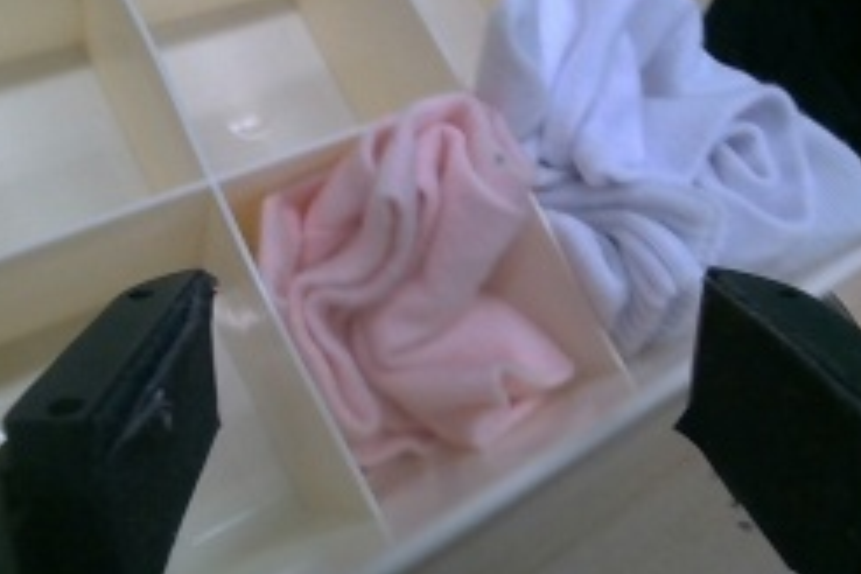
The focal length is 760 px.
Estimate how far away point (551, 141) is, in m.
0.16
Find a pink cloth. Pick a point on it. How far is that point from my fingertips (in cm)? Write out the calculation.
Where the fingertips would meet: pixel (447, 320), depth: about 11.4 cm
Pink cloth: pixel (390, 232), depth: about 13.9 cm
Forward = object depth - fingertip depth = 13.9 - 11.4 = 2.5 cm
Right of the fingertips: about -0.8 cm
Down from the fingertips: about -1.4 cm
Straight-line distance = sqrt(forward^2 + right^2 + down^2) = sqrt(2.5^2 + (-0.8)^2 + (-1.4)^2) = 3.0 cm
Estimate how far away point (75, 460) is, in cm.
6.5
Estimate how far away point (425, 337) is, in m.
0.14
